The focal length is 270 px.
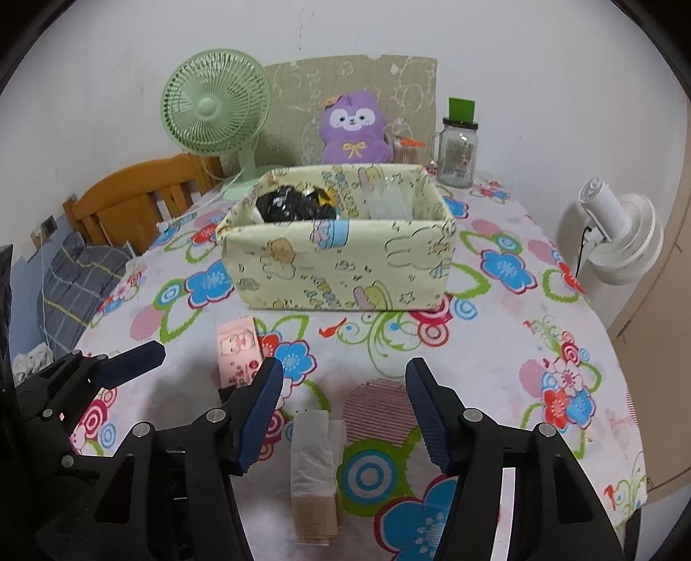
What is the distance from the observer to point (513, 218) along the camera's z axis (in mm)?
383

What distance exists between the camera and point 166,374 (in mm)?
212

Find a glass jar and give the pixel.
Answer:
[457, 151]

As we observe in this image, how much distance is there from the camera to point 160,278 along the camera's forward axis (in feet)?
1.063

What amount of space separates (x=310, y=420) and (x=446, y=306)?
0.171 m

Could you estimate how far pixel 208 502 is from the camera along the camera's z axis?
4.2 centimetres

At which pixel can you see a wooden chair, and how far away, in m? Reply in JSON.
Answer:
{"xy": [133, 194], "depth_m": 0.640}

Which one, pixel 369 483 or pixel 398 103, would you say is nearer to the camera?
pixel 369 483

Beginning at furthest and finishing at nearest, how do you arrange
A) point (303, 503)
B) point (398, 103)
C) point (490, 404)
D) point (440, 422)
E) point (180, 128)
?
point (398, 103)
point (180, 128)
point (490, 404)
point (303, 503)
point (440, 422)

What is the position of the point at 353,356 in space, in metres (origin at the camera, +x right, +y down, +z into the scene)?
(0.009, 0.051, 0.220)

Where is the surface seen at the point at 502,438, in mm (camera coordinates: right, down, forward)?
(47, 42, 60)

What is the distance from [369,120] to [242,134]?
0.811ft

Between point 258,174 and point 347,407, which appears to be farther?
point 258,174

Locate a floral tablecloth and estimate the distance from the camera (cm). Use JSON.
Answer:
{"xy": [518, 345], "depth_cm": 20.9}

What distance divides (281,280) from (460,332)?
16.9 cm

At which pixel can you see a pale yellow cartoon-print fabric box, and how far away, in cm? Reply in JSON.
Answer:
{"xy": [337, 263], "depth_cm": 20.7}

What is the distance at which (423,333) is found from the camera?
9.12 inches

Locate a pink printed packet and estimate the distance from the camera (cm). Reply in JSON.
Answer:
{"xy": [237, 353], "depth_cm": 21.7}

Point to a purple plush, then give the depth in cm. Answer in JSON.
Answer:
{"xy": [354, 129], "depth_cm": 44.5}

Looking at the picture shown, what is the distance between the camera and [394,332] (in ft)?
0.776

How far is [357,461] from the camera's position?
15.7 centimetres

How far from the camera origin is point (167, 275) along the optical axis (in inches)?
12.94

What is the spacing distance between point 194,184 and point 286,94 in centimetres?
37.8
